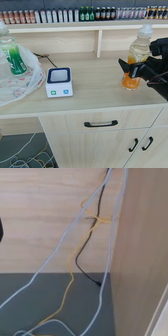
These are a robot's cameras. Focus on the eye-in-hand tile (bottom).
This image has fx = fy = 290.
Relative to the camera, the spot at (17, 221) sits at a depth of 105.7 cm.
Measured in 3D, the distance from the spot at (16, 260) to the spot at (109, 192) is 48.7 cm.
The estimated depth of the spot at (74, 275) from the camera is 125.2 cm.
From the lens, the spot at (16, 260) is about 121.3 cm away.
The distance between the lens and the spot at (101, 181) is 92.7 cm.
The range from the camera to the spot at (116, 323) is 107.4 cm.
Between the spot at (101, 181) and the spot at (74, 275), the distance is 46.4 cm.
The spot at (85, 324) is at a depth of 112.9 cm.
